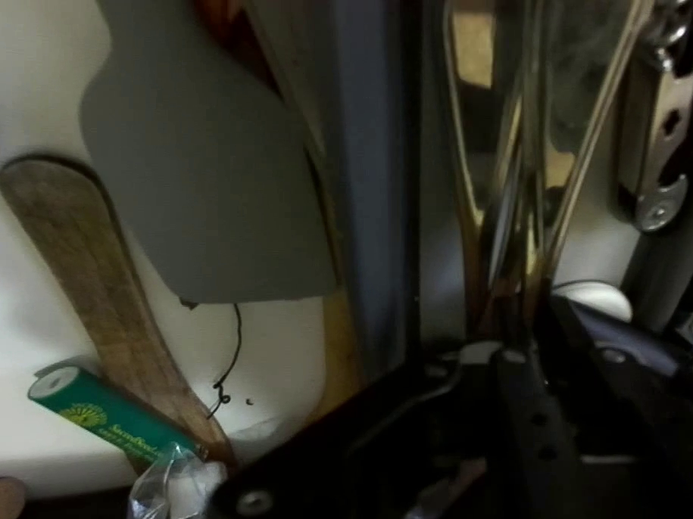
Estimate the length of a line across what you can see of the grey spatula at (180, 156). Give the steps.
Real size ≈ 5.6 cm
Edges: (102, 178), (298, 123)
Apparent size = √((298 − 102)² + (178 − 123)²) = 204 px
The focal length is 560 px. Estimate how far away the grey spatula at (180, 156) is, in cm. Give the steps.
Depth = focal length × real size ÷ apparent size = 560 × 5.6 ÷ 204 = 15.4 cm
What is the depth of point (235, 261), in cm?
17.5
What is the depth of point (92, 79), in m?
0.130
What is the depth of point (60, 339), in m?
0.215
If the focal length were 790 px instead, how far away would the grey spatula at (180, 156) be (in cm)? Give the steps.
Depth = focal length × real size ÷ apparent size = 790 × 5.6 ÷ 204 = 21.7 cm
